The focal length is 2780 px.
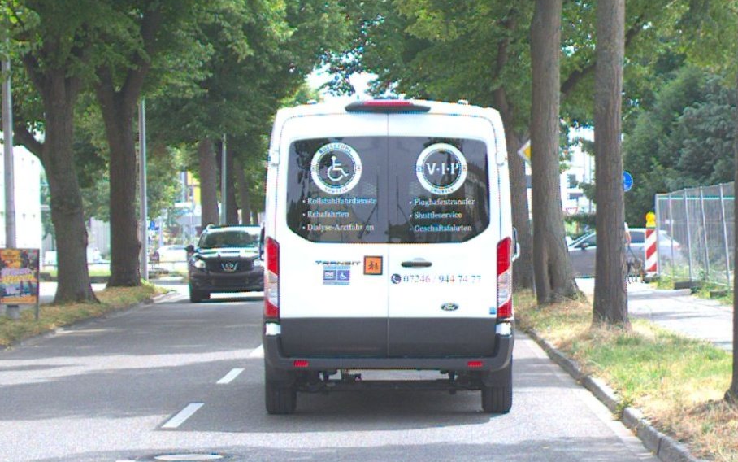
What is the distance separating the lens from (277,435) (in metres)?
20.6

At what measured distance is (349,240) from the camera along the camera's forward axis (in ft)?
69.8

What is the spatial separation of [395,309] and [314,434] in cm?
114

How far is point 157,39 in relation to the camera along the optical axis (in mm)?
51508

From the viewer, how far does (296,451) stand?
18915 mm

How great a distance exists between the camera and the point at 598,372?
2815 centimetres

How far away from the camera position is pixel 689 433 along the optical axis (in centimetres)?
1858

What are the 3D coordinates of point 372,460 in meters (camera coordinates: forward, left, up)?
(18.17, -0.03, -1.49)

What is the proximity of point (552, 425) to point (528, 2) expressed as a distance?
3326 centimetres

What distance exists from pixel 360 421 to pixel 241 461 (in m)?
4.02

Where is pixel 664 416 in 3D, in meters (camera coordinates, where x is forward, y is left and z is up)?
(20.43, -2.17, -1.35)

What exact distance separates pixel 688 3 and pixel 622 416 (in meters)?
33.0

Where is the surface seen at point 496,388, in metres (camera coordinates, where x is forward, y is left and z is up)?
(22.15, -1.01, -1.24)

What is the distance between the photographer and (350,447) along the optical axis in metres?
19.4

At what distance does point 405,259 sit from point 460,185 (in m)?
0.71

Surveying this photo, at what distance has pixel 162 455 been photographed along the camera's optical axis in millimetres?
18748

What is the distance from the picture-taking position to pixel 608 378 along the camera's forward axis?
26368 millimetres
